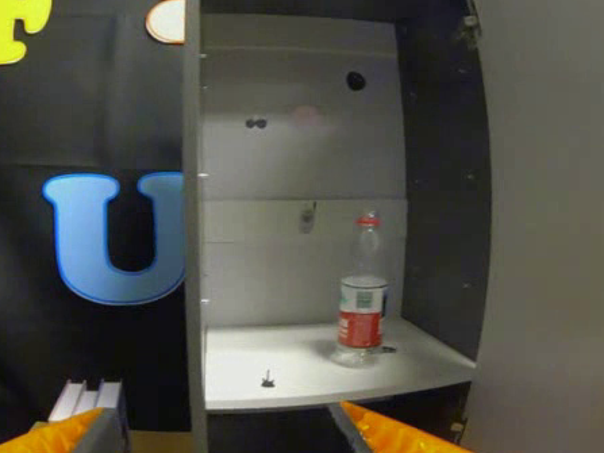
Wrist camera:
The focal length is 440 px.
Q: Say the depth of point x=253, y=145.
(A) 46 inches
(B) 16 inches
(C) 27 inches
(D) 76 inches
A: C
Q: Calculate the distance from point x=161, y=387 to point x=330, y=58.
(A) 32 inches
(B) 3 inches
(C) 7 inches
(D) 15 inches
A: A
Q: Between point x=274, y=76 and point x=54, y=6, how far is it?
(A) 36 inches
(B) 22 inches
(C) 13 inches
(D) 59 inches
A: B
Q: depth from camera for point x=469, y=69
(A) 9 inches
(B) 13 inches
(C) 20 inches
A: C
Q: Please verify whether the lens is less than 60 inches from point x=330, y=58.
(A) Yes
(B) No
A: A
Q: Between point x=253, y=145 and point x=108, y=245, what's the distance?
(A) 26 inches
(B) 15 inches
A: B
